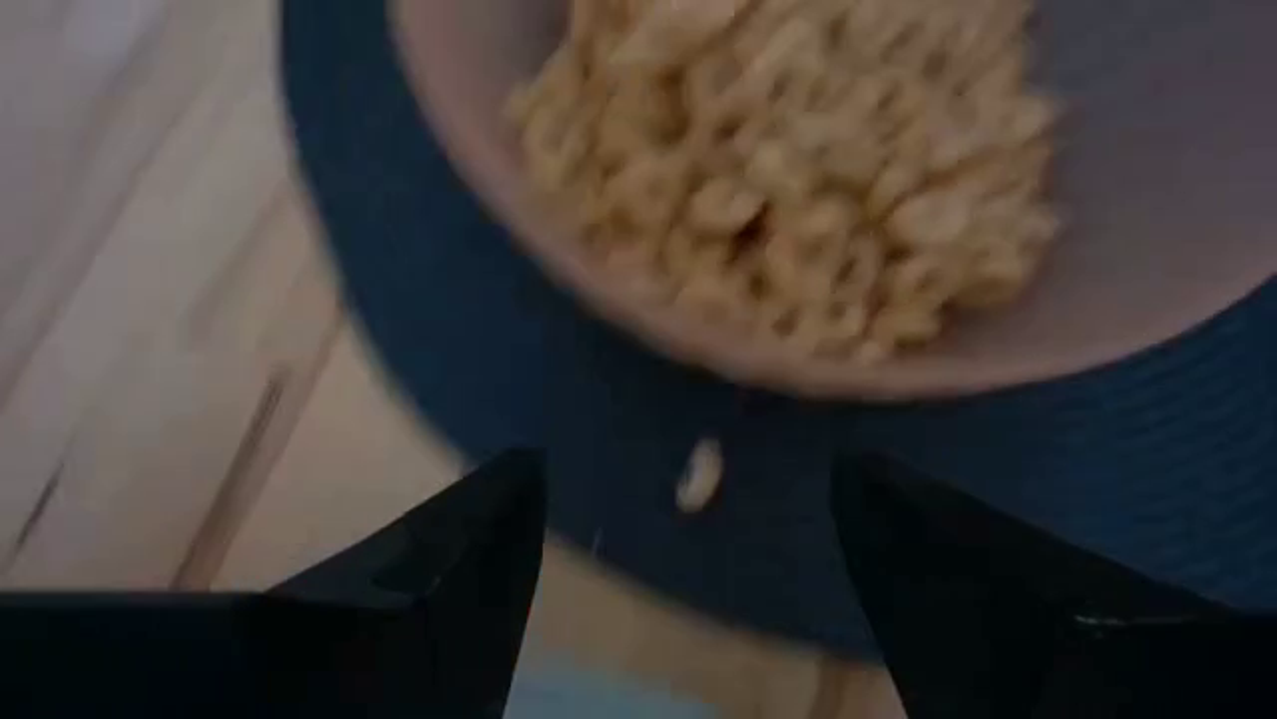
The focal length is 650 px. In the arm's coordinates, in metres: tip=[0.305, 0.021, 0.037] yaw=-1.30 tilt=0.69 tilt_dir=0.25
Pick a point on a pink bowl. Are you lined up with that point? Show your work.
Pink bowl: at (799, 182)
Spot straight below the gripper: (685, 510)
Offset right in the picture ≈ 0.023 m
Offset up in the picture ≈ 0.060 m
Picture right, in the arm's axes = (cos(yaw), sin(yaw)) = (cos(-1.30), sin(-1.30)) = (0.267, -0.964)
Picture up, in the arm's axes = (-sin(yaw), cos(yaw)) = (0.964, 0.267)
Move = offset right × picture right + offset up × picture up = 0.023 × (0.267, -0.964) + 0.060 × (0.964, 0.267) = (0.064, -0.006) m
Goal = tip + move = (0.305, 0.021) + (0.064, -0.006) = (0.369, 0.015) m
Distance to move = √(0.064² + (-0.006)²) = 0.064 m
Lined up (within 0.02 m)? 0.064 ≥ 0.02, so no
